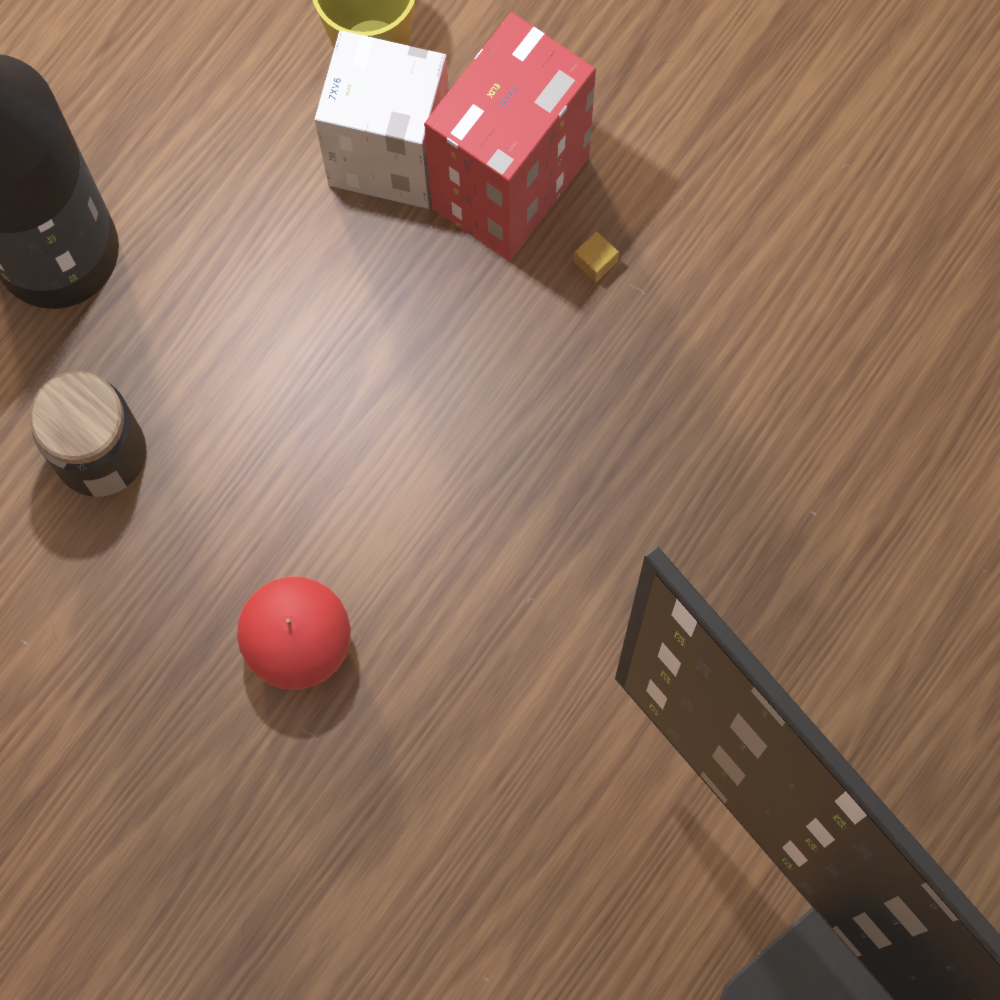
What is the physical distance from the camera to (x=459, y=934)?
1.589 m

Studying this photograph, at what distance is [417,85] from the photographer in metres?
1.596

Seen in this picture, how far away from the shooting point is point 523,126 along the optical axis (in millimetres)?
1550

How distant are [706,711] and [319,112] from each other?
512 mm

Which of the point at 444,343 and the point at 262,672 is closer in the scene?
the point at 262,672

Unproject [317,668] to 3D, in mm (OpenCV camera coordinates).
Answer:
(-118, 109, 1577)

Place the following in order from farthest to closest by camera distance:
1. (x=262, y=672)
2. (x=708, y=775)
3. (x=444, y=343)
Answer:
(x=444, y=343)
(x=262, y=672)
(x=708, y=775)

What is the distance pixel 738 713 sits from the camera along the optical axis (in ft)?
4.076

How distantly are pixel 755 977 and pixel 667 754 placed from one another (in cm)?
15.5

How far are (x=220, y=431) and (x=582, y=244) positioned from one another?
10.99 inches

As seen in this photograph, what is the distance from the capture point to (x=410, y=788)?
1.611m

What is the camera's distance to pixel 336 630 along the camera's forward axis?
1579 millimetres

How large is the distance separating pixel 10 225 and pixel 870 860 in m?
0.678

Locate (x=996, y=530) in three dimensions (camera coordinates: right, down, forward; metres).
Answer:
(0.336, 0.021, 1.649)

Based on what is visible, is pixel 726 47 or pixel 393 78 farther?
pixel 726 47

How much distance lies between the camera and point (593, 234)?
66.02 inches

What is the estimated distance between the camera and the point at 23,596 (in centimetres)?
164.3
